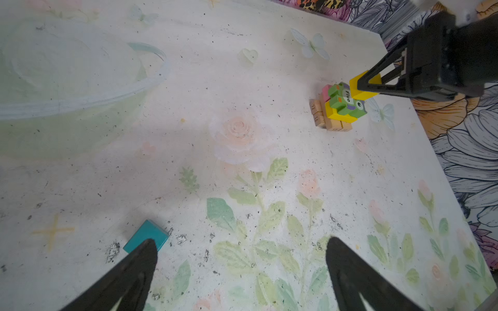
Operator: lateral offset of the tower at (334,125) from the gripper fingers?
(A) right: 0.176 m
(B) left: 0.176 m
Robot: A
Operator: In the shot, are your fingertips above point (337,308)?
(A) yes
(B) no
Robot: A
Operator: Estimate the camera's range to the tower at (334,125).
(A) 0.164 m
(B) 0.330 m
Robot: B
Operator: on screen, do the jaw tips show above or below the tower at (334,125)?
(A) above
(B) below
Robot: B
